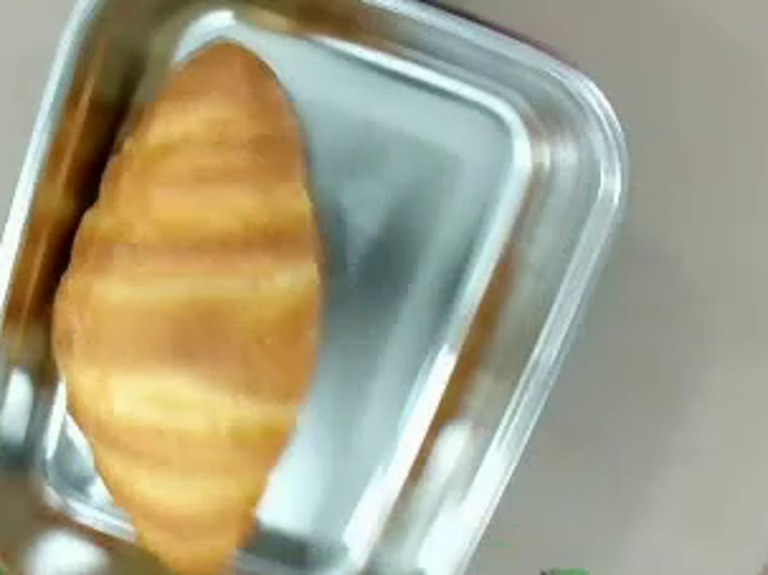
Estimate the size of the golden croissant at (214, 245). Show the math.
Actual span: about 12.0 cm
Opposite edges: (123, 508), (274, 76)
Span in pixels = sqrt((274 - 123)^2 + (508 - 76)^2) = 458 px
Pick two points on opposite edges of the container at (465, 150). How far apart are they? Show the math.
Actual span: about 12.9 cm
Opposite edges: (4, 245), (529, 432)
Span in pixels = sqrt((529 - 4)^2 + (432 - 245)^2) = 557 px
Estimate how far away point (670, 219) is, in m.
0.245
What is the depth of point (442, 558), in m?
0.217
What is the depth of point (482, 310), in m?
0.247
